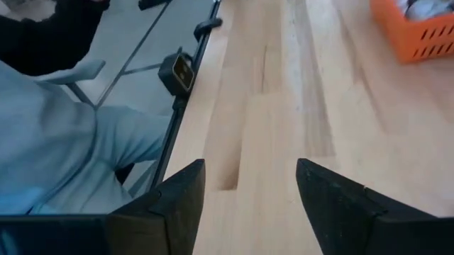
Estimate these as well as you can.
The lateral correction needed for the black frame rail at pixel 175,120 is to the left.
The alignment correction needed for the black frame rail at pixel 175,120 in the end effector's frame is 8.6 centimeters left and 4.7 centimeters down.
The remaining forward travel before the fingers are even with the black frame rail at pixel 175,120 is 21.5 centimeters.
